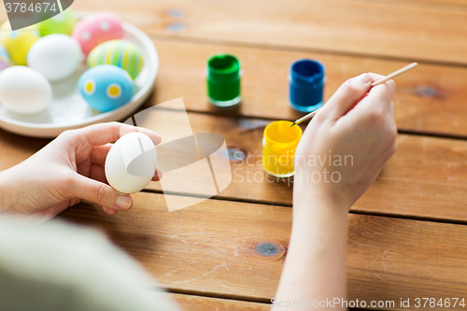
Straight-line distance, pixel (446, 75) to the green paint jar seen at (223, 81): 23.9 centimeters.
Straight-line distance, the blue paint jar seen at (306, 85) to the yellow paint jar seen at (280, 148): 9.1 centimeters.
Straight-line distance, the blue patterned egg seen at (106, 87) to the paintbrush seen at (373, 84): 25.8 centimeters.
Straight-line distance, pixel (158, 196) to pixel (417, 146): 24.9 centimeters.
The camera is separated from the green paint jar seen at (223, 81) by 66.7 centimeters.
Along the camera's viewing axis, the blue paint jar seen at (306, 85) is 65.7 centimeters out.
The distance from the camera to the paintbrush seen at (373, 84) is 52.2 centimeters.
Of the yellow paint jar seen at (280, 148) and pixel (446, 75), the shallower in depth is the yellow paint jar seen at (280, 148).
